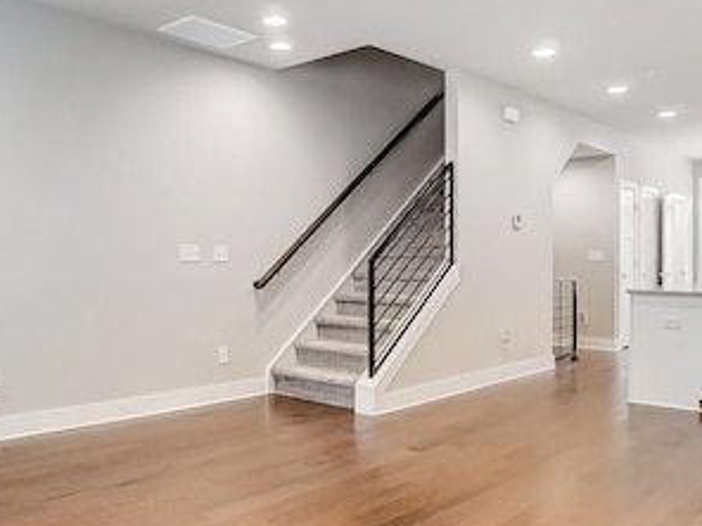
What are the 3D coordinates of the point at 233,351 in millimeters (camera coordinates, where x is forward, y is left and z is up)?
(5461, 940, -706)

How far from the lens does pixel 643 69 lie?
592cm

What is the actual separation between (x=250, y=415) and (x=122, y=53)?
2.68m

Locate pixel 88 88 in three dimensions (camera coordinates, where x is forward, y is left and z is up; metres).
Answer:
(4.56, 1.75, 1.16)

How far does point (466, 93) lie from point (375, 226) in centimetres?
155

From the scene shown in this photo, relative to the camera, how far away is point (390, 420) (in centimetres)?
481

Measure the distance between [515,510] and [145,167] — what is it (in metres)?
3.33

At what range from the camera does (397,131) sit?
6968 mm

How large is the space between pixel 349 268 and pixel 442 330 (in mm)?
1180

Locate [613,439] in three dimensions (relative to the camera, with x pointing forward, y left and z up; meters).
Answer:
(4.36, -1.62, -1.10)

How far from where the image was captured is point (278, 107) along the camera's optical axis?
5789mm

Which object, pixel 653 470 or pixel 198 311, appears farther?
pixel 198 311

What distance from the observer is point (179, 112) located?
5.07 meters

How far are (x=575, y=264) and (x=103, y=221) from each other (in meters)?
6.36

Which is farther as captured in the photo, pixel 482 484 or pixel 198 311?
pixel 198 311

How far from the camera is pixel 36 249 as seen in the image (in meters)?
4.30

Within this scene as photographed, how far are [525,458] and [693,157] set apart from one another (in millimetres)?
8672

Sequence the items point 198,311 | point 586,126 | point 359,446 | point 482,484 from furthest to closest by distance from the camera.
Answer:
point 586,126 → point 198,311 → point 359,446 → point 482,484

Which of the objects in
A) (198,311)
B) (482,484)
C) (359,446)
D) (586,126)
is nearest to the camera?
(482,484)

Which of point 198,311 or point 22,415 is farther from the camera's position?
point 198,311

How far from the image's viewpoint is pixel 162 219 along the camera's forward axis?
4.97 meters

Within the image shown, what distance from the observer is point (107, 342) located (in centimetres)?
467

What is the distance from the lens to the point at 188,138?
513cm
